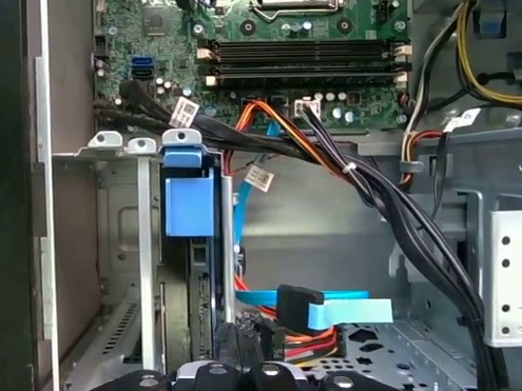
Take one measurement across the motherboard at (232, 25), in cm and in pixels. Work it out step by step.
Physical size ≈ 24.3 cm
Opposite edges: (95, 25), (408, 25)
Apparent size = 408 - 95 = 313 px
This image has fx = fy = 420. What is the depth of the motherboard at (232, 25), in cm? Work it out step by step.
Distance = focal length × physical size / apparent size = 420 × 24.3 / 313 = 32.6 cm
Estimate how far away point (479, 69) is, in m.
0.33
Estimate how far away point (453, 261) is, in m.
0.23
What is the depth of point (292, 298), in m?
0.14
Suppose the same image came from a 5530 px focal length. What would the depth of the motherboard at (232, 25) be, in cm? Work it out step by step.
Distance = focal length × physical size / apparent size = 5530 × 24.3 / 313 = 429.3 cm
